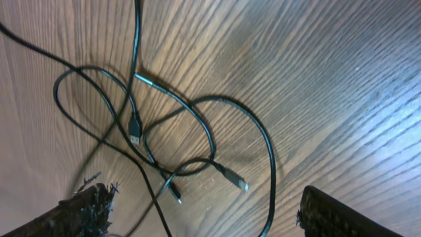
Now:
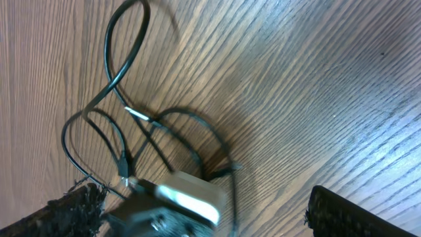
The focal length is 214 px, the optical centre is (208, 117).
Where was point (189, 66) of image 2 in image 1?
[191, 19]
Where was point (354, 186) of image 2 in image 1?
[373, 147]
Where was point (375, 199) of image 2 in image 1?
[395, 160]
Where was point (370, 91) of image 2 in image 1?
[404, 35]
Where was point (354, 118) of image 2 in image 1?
[381, 70]
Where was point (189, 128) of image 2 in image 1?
[194, 89]
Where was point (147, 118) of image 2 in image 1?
[152, 83]
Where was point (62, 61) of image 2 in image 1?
[54, 21]
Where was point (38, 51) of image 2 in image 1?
[27, 10]
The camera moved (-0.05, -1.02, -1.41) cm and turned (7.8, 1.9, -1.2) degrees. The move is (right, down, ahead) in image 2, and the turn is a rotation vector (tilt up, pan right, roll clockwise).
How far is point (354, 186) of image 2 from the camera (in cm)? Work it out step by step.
Match in image 1: (373, 147)
Lens distortion: small
With the camera's turn undone = (373, 147) rotated by (-7.8, -1.9, 1.2) degrees = (366, 180)
Shift in x = 366 − 354 = 12 px
Pixels from centre = 366 − 208 = 158 px
Depth = (focal length × move right − pixels from centre × move ahead) / shift = (214 × (-0.05) − 158 × (-1.41)) / 12 = (-10.7 − (-222.78)) / 12 = 212.08 / 12 = 17.7 cm
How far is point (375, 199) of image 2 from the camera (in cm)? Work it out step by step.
Match in image 1: (395, 160)
Lens distortion: small
With the camera's turn undone = (395, 160) rotated by (-7.8, -1.9, 1.2) degrees = (388, 194)
Shift in x = 388 − 375 = 13 px
Pixels from centre = 388 − 208 = 180 px
Depth = (focal length × move right − pixels from centre × move ahead) / shift = (214 × (-0.05) − 180 × (-1.41)) / 13 = (-10.7 − (-253.8)) / 13 = 243.1 / 13 = 18.7 cm
